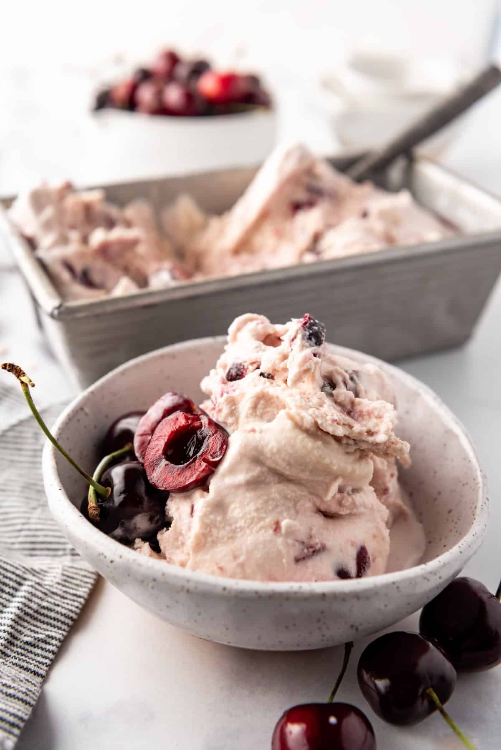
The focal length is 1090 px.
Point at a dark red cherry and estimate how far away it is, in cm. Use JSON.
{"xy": [404, 677], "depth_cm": 28.5}
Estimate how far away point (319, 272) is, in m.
0.415
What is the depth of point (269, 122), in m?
0.582
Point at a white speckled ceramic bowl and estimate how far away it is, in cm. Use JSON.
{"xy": [271, 602], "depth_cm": 27.3}
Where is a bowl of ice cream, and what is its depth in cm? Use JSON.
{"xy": [280, 489], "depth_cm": 30.1}
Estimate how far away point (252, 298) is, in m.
0.408
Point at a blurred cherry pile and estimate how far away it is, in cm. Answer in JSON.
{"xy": [184, 90], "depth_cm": 56.2}
